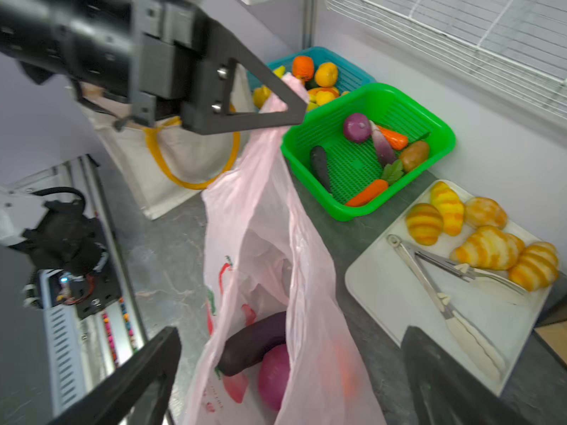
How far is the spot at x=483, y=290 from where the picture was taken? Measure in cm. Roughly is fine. 44 centimetres
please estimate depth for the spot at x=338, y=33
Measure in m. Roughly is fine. 0.69 metres
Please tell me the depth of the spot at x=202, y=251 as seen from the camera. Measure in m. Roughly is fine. 0.50 metres
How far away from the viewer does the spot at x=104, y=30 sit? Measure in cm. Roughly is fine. 14 centimetres
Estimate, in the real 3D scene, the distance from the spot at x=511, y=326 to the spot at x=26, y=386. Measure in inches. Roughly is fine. 31 inches
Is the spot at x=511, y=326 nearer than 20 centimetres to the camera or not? no
